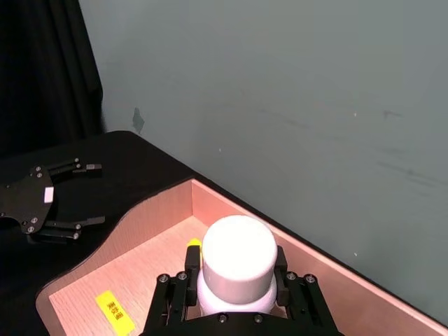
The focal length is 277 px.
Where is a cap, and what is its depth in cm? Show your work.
Location: (238, 255)
Edge pixels: (240, 215), (240, 304)
Apparent size = 304 − 215 = 89 px
True size ≈ 4.1 cm
Distance from the camera = focal length × true size / apparent size = 277 × 4.1 / 89 = 12.8 cm
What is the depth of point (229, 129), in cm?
50.8
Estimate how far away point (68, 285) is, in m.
0.26
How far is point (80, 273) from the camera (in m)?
0.27
